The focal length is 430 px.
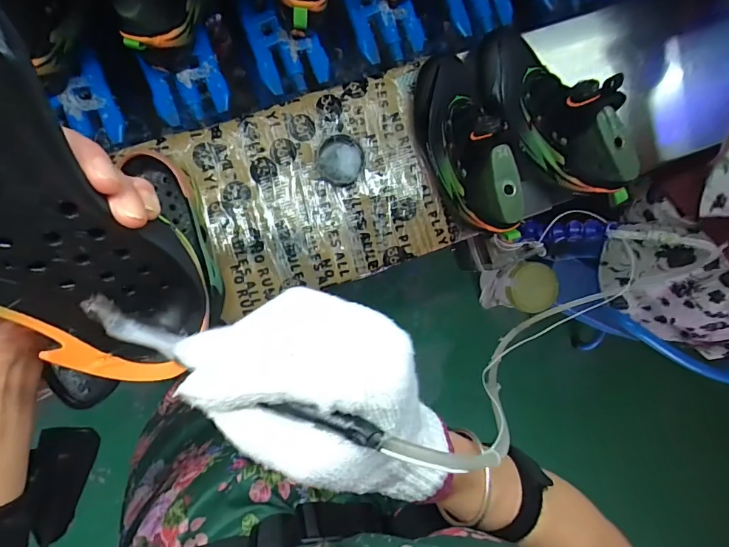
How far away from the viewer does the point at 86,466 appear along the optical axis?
29.8 centimetres

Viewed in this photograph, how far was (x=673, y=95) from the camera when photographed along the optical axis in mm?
1289

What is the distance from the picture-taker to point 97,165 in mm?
177

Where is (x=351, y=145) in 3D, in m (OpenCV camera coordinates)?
(-0.017, -0.163, 0.550)

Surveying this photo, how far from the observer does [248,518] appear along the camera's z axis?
0.303m

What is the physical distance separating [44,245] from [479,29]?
616 mm

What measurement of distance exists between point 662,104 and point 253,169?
1387mm

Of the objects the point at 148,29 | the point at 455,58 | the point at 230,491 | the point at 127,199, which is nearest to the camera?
the point at 127,199

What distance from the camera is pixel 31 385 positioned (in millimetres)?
243

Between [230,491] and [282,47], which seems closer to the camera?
[230,491]

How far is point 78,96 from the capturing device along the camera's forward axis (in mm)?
539

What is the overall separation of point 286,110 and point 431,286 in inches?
34.82

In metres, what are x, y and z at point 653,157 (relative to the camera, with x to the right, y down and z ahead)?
(0.448, -0.181, 0.665)

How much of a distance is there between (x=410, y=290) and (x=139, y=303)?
3.683 feet

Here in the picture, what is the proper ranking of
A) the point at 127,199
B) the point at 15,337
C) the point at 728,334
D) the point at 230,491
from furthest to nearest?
the point at 728,334 → the point at 230,491 → the point at 15,337 → the point at 127,199

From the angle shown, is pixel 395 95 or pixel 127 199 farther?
pixel 395 95

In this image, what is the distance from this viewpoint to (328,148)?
0.544 meters

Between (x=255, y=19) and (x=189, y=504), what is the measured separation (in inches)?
22.29

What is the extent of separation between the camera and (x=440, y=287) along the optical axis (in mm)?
1328

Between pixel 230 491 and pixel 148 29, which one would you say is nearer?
pixel 230 491

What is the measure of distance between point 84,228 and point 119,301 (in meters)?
0.054

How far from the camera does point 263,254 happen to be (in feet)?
1.803

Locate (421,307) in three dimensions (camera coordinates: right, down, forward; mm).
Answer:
(180, 108, 1351)
